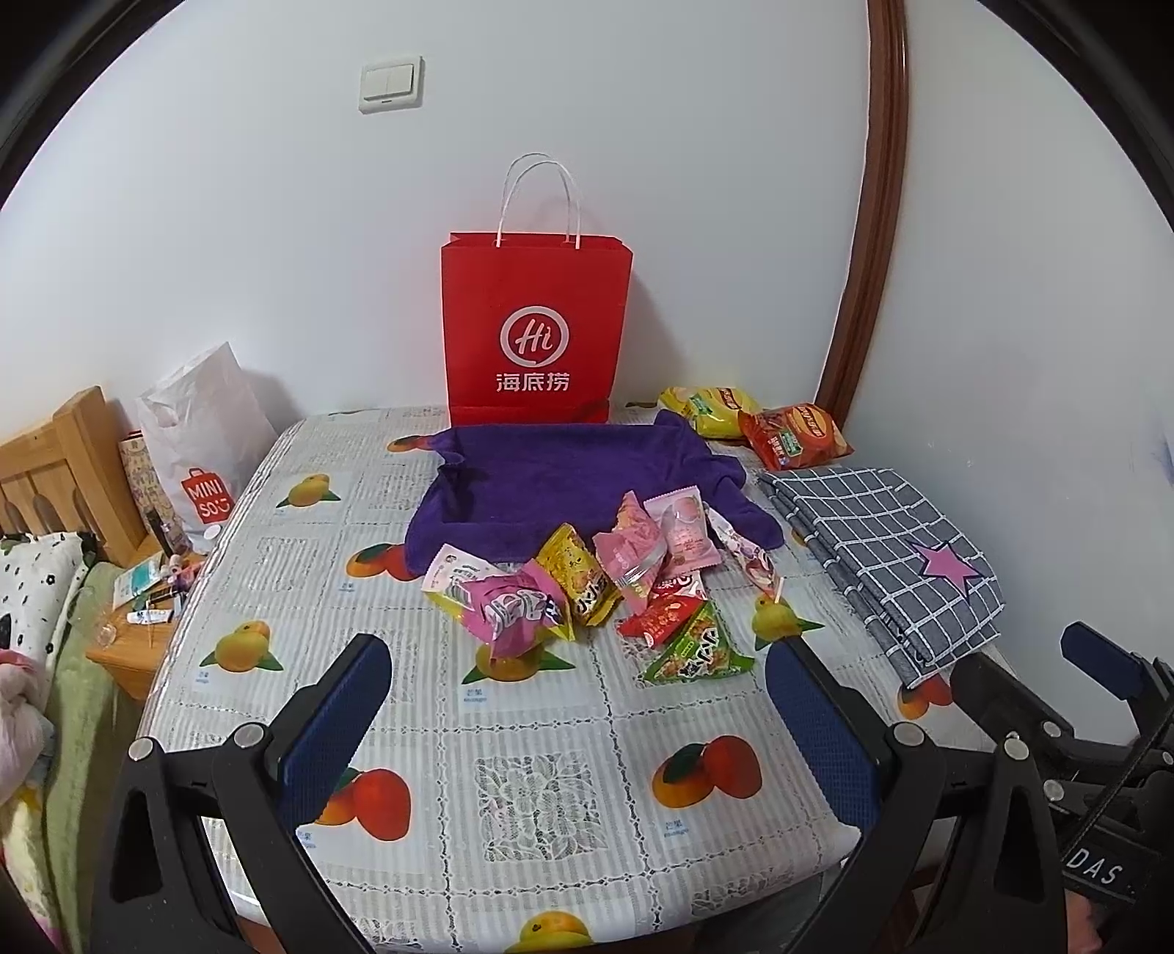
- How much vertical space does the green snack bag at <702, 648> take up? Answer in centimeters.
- about 6.0cm
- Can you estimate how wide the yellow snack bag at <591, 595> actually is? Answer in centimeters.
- about 3.8cm
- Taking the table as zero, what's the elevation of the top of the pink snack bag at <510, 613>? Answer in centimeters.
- about 6.1cm
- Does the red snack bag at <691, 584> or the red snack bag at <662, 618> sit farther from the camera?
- the red snack bag at <691, 584>
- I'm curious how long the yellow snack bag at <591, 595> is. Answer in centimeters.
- about 8.5cm
